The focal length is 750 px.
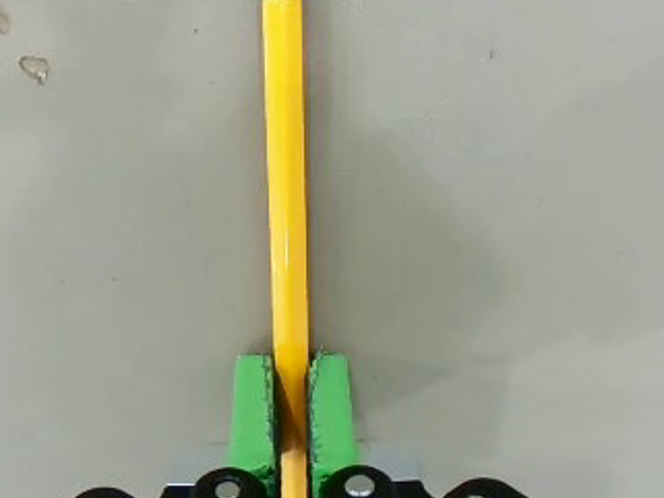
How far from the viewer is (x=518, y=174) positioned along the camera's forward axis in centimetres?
14.7

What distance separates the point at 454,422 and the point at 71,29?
0.118 meters

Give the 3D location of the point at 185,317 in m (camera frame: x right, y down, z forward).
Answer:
(-0.031, 0.014, 0.154)

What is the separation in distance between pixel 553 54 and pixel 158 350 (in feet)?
0.333

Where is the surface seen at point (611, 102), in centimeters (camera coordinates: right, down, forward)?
(5.7, -2.9, 14.3)

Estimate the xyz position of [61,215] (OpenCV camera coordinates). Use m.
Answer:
(-0.055, -0.006, 0.144)

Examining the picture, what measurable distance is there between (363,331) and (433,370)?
0.019m

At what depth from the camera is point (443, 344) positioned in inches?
6.33

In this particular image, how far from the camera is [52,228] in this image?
145 mm

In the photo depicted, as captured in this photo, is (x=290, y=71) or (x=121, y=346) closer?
(x=290, y=71)

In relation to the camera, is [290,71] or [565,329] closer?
[290,71]

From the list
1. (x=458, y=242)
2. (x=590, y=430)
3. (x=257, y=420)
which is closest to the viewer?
(x=257, y=420)

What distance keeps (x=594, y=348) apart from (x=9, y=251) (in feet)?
0.428

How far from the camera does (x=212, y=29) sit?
133 millimetres

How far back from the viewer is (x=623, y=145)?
0.146 metres

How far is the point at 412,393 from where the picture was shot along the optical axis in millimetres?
165

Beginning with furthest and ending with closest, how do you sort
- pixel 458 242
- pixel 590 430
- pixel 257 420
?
pixel 590 430 → pixel 458 242 → pixel 257 420

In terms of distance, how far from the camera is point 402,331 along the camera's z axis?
0.521ft

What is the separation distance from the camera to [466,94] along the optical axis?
14.0 cm

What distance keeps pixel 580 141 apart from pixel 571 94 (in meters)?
0.010

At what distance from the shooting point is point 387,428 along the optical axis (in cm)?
16.8

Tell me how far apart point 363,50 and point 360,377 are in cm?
7.0

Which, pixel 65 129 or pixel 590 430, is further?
pixel 590 430
